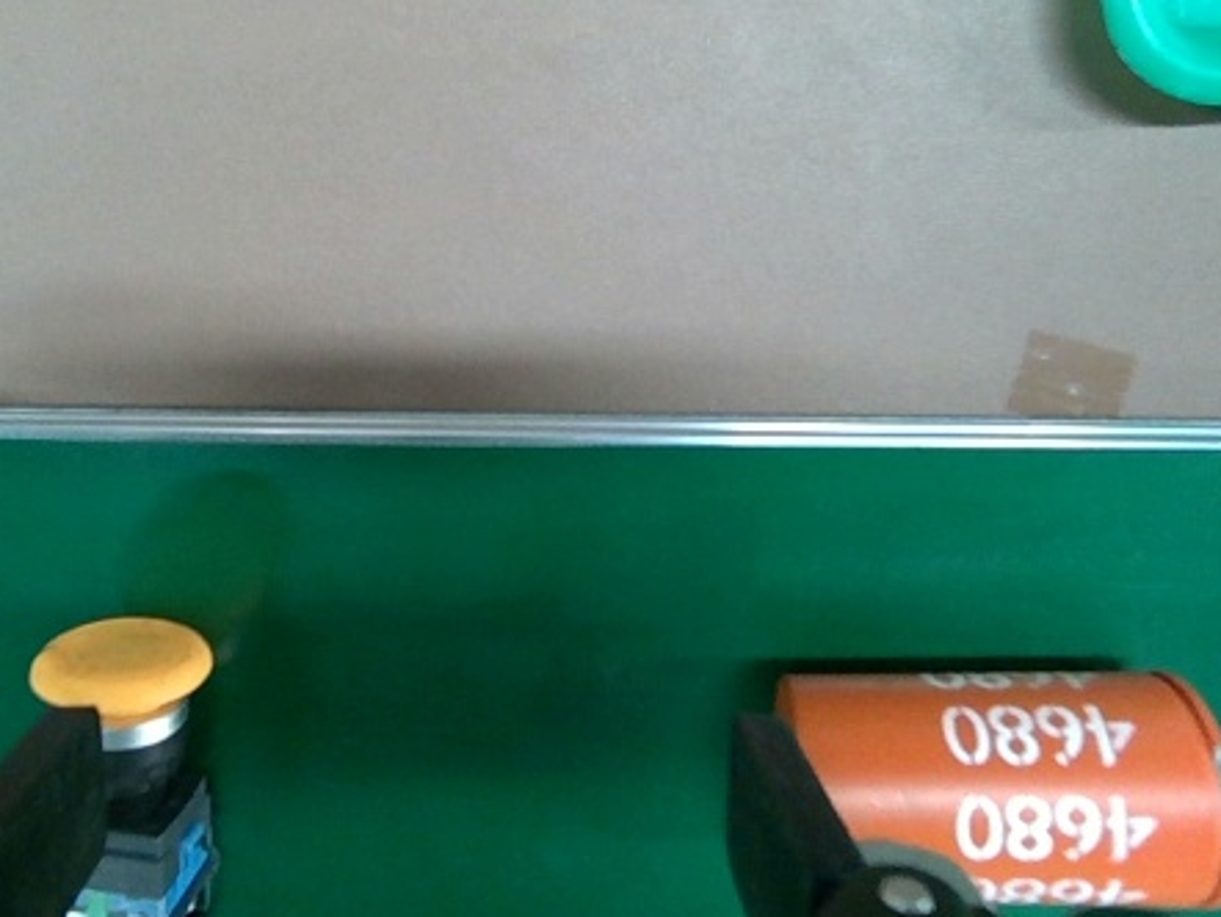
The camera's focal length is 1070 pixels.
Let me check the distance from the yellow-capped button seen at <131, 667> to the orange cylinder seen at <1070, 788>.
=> About 19.7 centimetres, straight-line.
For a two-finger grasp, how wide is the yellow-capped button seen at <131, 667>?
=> Something like 3.8 centimetres.
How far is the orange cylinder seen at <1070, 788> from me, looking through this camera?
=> Depth: 21.0 centimetres.
